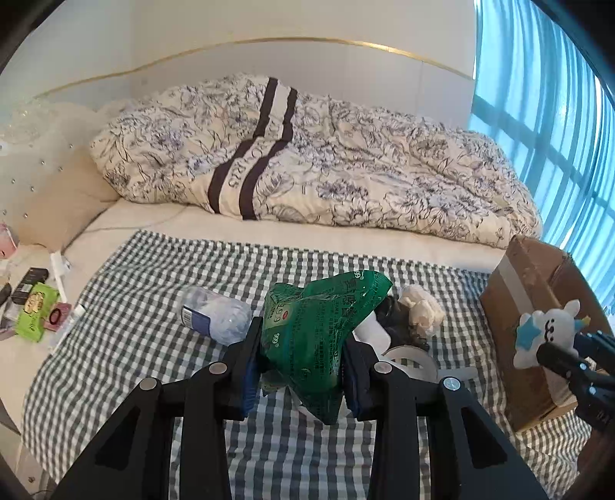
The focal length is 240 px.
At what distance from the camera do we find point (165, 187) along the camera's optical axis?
1.780ft

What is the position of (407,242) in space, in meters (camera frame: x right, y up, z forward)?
(0.242, 0.047, 0.484)

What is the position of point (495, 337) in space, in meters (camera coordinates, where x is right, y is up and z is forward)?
(0.329, -0.123, 0.278)

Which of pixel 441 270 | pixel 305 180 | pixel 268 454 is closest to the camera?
pixel 268 454

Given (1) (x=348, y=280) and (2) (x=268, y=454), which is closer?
(1) (x=348, y=280)

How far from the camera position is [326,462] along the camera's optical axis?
0.592 feet

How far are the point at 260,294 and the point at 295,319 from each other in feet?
0.930

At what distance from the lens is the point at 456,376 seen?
0.819ft

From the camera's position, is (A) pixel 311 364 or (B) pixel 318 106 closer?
(A) pixel 311 364

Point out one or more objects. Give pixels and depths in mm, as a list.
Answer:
- plastic bottle (214, 318): 271 mm
- checked cloth (135, 345): 267 mm
- crumpled green packet (315, 331): 83 mm

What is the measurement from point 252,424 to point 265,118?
2.635 ft

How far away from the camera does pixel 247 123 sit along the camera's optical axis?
2.171 feet

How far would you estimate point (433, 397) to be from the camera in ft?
0.201

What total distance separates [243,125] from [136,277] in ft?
1.884

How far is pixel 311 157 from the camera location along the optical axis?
659mm

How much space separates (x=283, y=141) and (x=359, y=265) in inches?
19.58

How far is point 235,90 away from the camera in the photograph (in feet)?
2.098

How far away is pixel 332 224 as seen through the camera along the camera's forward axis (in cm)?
51.8
